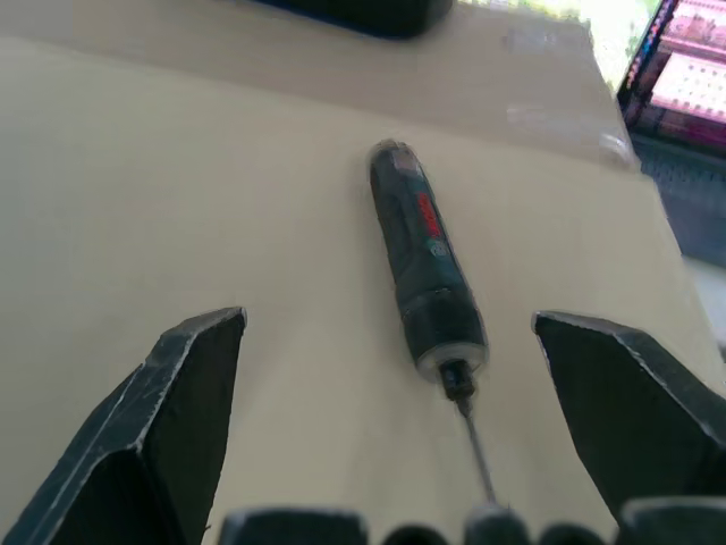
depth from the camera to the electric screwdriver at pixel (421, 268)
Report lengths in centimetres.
21.2 centimetres
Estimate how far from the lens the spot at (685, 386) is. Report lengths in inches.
2.6 inches
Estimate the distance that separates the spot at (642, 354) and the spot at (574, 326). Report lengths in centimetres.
1.8 centimetres
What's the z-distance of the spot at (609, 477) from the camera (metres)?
0.076 metres
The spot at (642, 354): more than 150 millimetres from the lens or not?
no
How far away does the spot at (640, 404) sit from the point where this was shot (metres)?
0.069 metres
